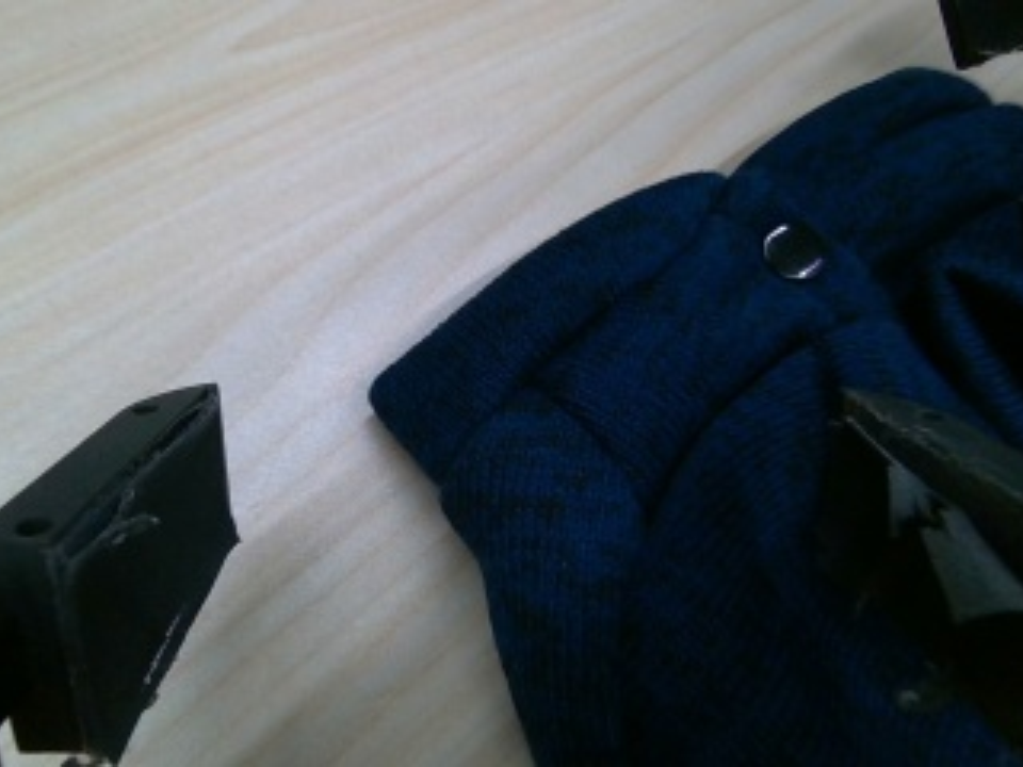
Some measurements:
(1) What's the minimum gripper opening that fits around the dark button in centimeters?
Solution: 1.1 centimeters.
(2) If I'm looking through this camera, how far away is the garment in centimeters?
Solution: 10.0 centimeters.
